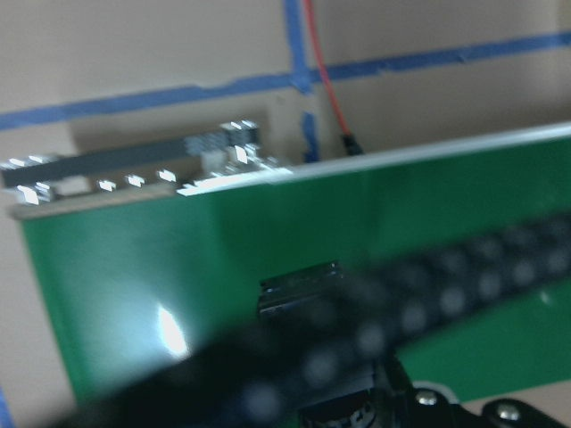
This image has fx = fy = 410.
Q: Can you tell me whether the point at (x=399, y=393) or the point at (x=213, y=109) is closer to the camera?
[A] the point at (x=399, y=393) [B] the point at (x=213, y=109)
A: A
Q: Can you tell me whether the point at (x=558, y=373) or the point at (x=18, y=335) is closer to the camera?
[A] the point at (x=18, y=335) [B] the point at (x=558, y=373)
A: B
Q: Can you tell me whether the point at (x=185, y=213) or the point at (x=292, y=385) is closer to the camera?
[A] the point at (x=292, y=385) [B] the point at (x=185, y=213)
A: A
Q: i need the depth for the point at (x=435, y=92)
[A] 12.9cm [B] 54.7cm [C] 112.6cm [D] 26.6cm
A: D
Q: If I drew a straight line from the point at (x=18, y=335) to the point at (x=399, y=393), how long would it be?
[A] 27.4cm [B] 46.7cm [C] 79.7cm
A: A
